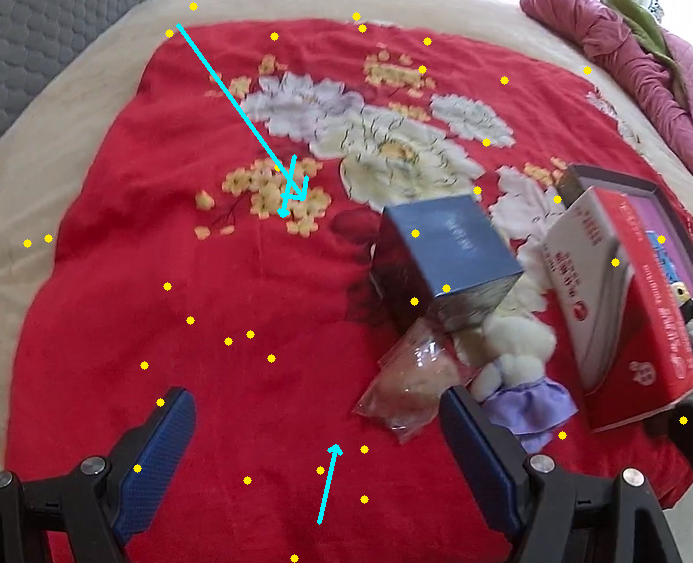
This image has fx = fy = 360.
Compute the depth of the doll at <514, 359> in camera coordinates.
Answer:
21.9 centimetres
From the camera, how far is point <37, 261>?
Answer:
23.9 centimetres
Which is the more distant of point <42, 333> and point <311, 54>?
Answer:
point <311, 54>
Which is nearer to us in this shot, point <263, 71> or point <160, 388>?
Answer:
point <160, 388>
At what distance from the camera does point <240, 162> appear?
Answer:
31.0 centimetres
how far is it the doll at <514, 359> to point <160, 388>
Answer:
23.5 centimetres
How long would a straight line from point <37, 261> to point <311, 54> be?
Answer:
43.0 centimetres
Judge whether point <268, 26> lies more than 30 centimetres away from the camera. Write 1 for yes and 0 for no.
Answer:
1
